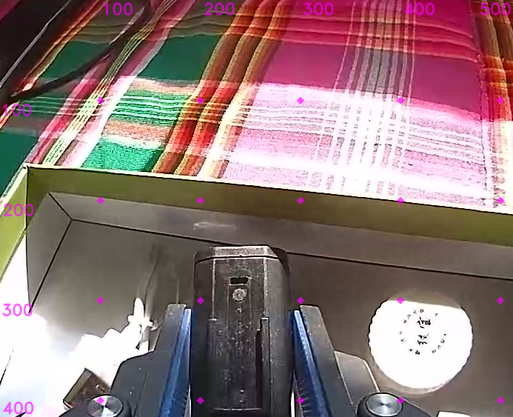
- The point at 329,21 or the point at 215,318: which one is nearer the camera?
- the point at 215,318
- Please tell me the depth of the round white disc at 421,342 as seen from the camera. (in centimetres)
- 10.4 centimeters
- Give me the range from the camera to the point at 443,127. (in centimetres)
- 16.6 centimeters
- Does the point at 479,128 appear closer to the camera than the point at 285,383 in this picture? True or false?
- false
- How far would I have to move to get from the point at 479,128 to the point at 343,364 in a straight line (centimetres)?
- 11.7 centimeters
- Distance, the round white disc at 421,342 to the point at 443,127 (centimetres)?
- 9.5 centimeters
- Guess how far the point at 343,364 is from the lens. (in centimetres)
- 9.4 centimeters
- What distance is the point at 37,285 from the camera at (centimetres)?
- 15.4 centimeters
